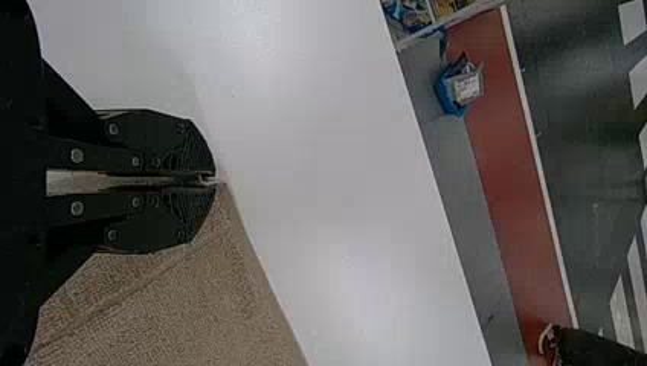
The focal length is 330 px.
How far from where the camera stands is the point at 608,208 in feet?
11.60

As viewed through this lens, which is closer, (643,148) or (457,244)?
(457,244)

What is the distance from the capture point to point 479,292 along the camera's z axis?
6.262ft

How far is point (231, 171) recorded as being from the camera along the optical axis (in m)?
0.21

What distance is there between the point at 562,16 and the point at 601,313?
9.393ft

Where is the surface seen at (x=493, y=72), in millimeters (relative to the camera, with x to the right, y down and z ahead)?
(1119, -720, 2161)

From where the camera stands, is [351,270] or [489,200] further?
[489,200]

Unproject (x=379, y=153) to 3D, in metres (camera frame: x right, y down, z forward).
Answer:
(0.049, -0.025, 0.290)

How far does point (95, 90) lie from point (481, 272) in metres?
2.12

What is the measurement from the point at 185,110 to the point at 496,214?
2227 millimetres

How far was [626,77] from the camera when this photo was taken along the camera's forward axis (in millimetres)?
4383

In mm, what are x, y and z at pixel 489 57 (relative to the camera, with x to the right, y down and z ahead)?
(1076, -811, 2135)

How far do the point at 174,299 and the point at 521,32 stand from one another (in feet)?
9.87

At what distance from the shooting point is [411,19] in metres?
1.25

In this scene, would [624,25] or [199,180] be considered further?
[624,25]

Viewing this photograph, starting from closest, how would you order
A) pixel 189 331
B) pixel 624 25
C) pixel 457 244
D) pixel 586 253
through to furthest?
pixel 189 331, pixel 457 244, pixel 586 253, pixel 624 25

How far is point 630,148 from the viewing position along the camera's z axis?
4.30 metres

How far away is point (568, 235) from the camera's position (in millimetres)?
2782

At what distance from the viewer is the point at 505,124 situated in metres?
2.22

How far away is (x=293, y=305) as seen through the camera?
0.23 metres

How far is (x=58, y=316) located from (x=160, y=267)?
0.157 feet

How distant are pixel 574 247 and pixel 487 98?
176.4 centimetres

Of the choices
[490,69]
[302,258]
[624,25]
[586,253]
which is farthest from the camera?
[624,25]
